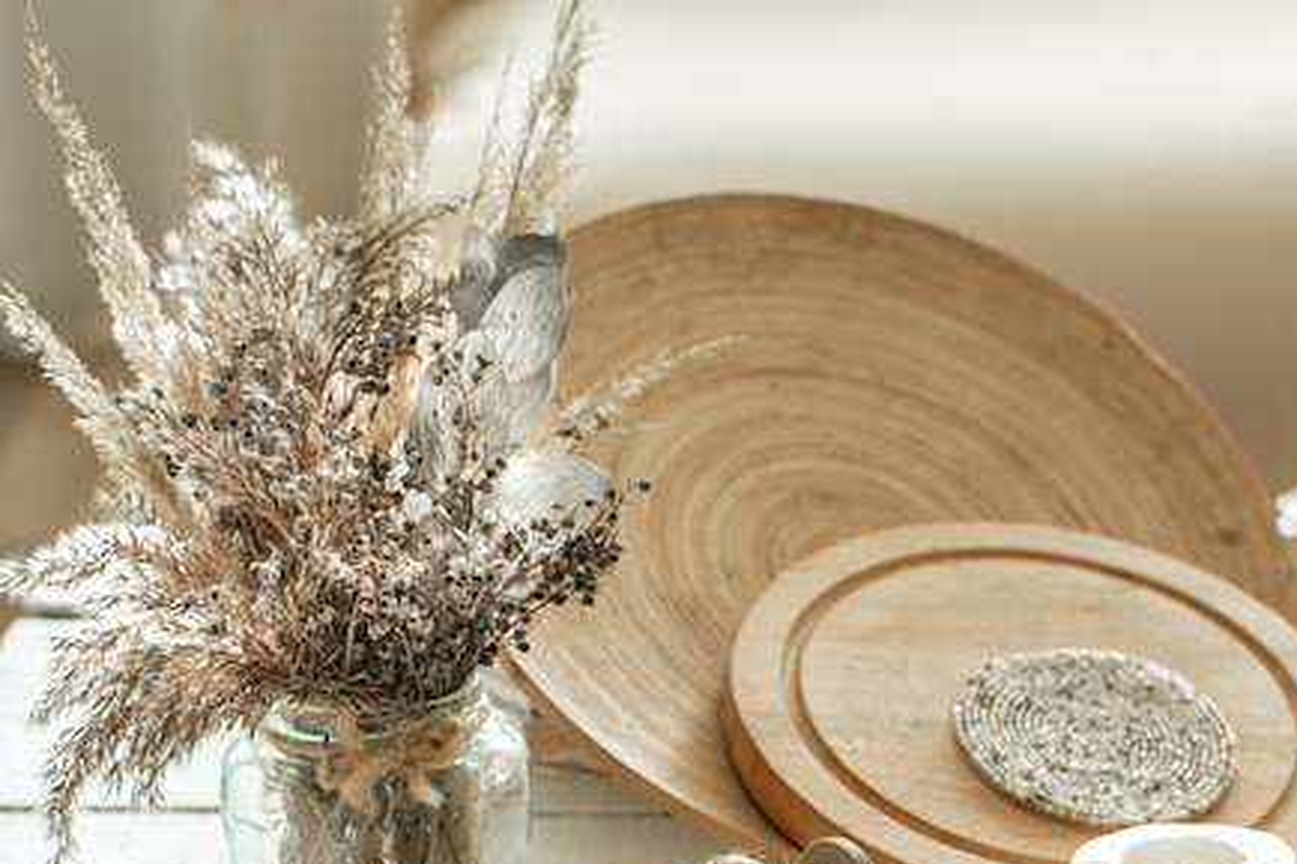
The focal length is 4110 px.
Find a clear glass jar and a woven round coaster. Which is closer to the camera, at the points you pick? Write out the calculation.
Clear glass jar: at (378, 838), depth ≈ 127.7 cm
Woven round coaster: at (1095, 736), depth ≈ 141.6 cm
Compare the depths: 127.7 < 141.6
Closer: clear glass jar
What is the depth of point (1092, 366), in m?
1.603
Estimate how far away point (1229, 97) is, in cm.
195.7
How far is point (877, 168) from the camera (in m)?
1.901
